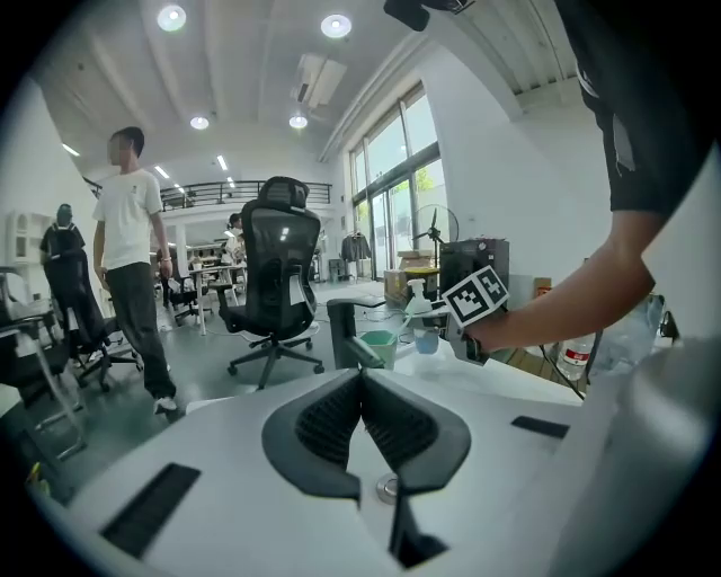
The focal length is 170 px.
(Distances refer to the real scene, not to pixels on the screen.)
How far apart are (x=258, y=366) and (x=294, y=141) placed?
718.1cm

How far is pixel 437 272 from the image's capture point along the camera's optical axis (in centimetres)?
218.3

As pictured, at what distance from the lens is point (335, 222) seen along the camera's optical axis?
616.9 cm

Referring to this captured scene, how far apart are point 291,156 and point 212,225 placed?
11.883ft

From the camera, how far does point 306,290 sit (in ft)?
3.416

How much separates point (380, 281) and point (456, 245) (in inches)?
135.06

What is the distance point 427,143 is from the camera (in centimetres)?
275.6

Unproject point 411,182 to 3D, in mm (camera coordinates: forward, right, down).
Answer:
(3319, 1126, -2289)

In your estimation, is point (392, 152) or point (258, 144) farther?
point (258, 144)

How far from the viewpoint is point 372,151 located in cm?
434.6

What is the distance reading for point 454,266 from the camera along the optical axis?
1686 millimetres

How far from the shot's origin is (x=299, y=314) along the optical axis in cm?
94.3

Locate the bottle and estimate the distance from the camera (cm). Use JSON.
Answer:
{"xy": [425, 319], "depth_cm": 31.1}

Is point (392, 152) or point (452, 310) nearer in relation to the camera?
point (452, 310)

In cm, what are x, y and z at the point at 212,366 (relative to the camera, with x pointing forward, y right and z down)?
(105.1, -120.5, 66.0)

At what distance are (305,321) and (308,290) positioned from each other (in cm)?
19.9

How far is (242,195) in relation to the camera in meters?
4.570

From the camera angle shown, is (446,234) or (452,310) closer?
(452,310)
